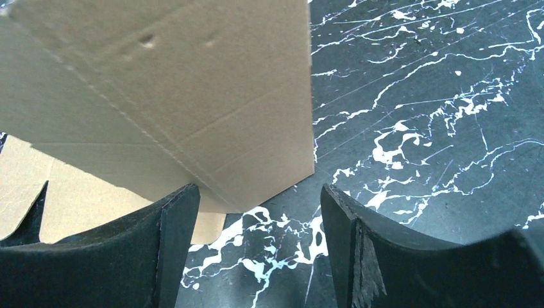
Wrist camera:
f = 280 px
What lateral offset separates the box near <155, 102> from the gripper's fingertips? Use millimetres. A rough figure will do.

left: 30 mm

Depth of the box near <155, 102> from the viewer? Use millimetres. A rough figure will do.

around 88 mm

